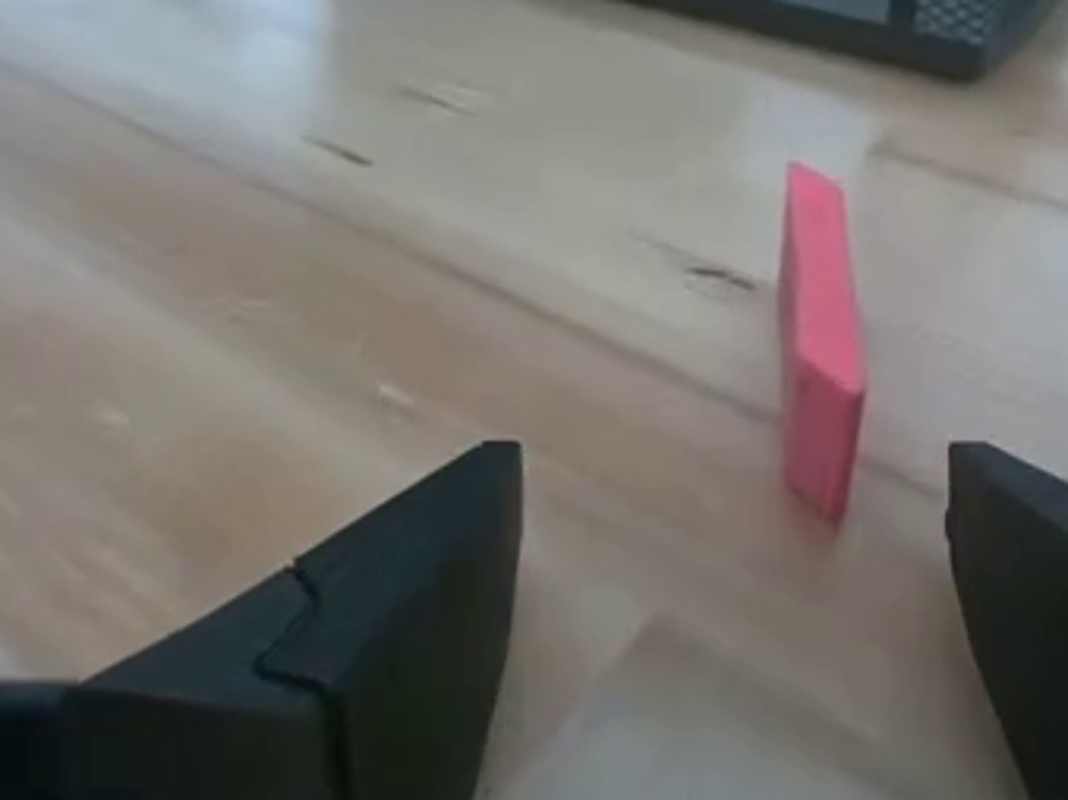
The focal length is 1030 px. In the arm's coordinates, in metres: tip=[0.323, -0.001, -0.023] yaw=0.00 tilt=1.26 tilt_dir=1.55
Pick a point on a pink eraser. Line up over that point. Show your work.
Pink eraser: at (833, 294)
Where the gripper would land: (731, 496)
Gap right in the image ~ 0.011 m
Gap up in the image ~ 0.019 m
Image right, in the arm's axes = (cos(yaw), sin(yaw)) = (cos(0.00), sin(0.00)) = (1.000, 0.000)
Image up, in the arm's axes = (-sin(yaw), cos(yaw)) = (0.000, 1.000)
Move = gap right * image right + gap up * image up = 0.011 * (1.000, 0.000) + 0.019 * (0.000, 1.000) = (0.011, 0.019) m
Goal = tip + move = (0.323, -0.001) + (0.011, 0.019) = (0.334, 0.018) m
Distance to move = sqrt(0.011**2 + 0.019**2) = 0.022 m
Lined up before moving (within 0.02 m)? 0.022 >= 0.02, so no
